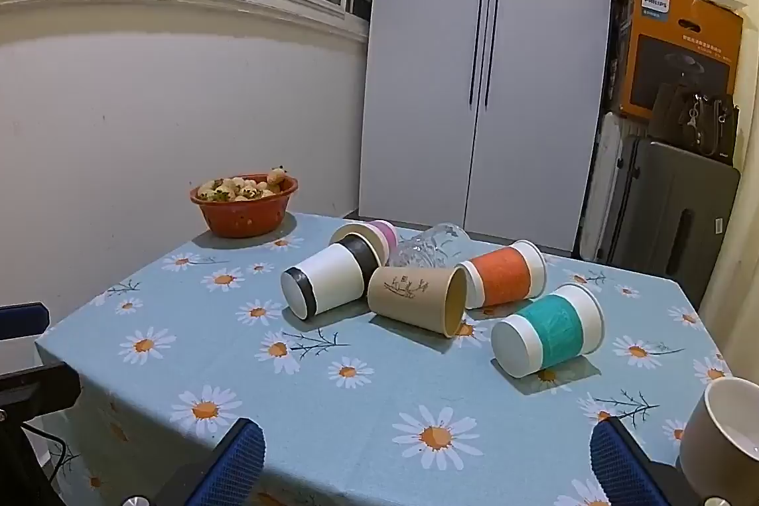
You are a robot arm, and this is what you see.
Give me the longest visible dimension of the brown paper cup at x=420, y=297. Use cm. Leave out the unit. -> 10.0
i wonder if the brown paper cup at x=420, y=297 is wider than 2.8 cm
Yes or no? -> yes
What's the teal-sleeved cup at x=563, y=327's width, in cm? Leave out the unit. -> 6.0
